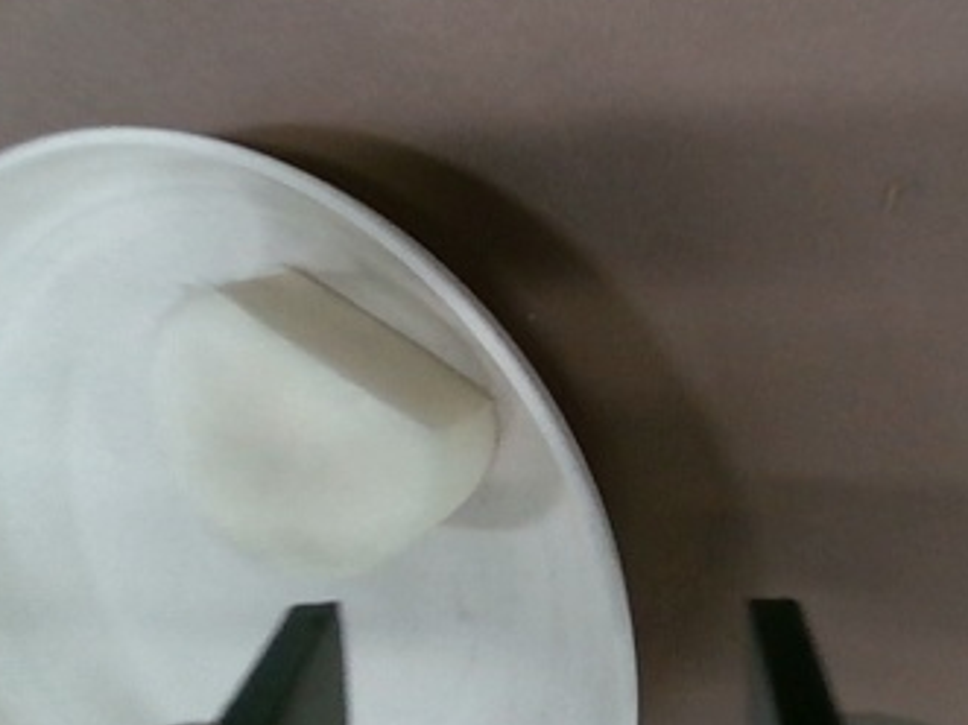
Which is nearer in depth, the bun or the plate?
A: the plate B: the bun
B

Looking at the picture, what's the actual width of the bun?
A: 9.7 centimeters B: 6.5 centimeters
B

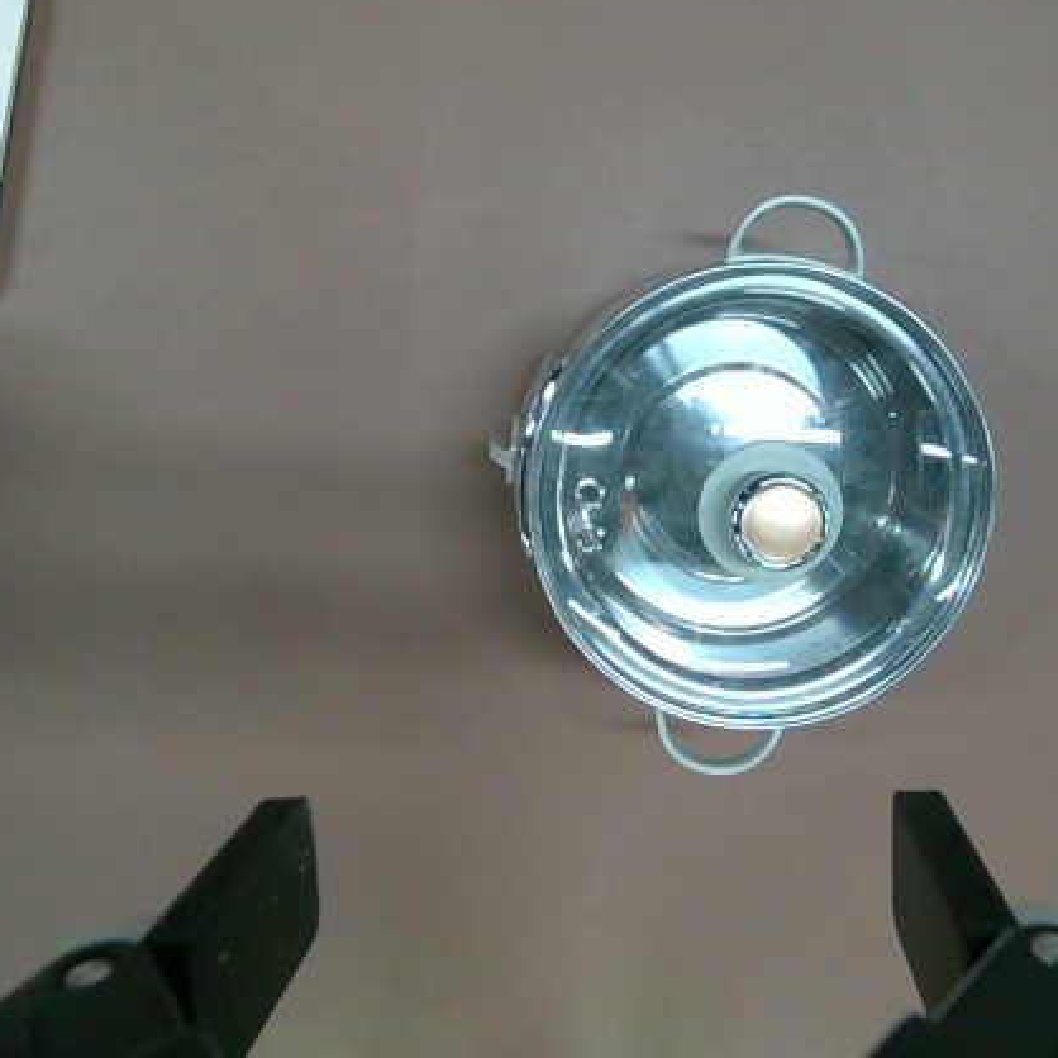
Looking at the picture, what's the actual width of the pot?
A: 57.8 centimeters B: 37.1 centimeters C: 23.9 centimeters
C

